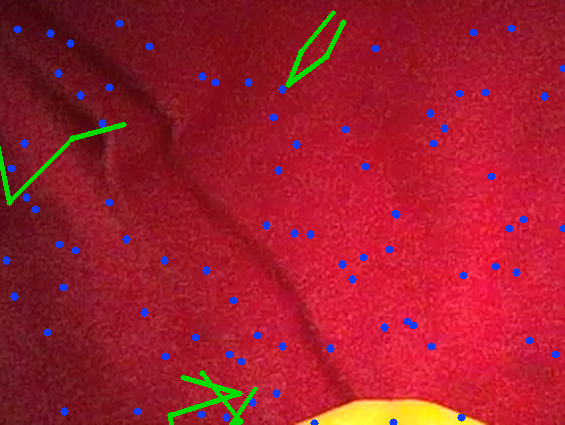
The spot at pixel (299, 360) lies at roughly 14 centimetres from the camera.
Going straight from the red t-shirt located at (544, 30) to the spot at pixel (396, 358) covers 7 centimetres.
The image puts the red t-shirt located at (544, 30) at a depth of 14 centimetres.
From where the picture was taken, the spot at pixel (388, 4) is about 13 centimetres away.
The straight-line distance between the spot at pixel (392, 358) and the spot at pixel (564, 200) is 4 centimetres.
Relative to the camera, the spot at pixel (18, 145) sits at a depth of 13 centimetres.
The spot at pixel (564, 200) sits 14 centimetres from the camera.
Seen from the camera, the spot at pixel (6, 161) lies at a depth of 13 centimetres.
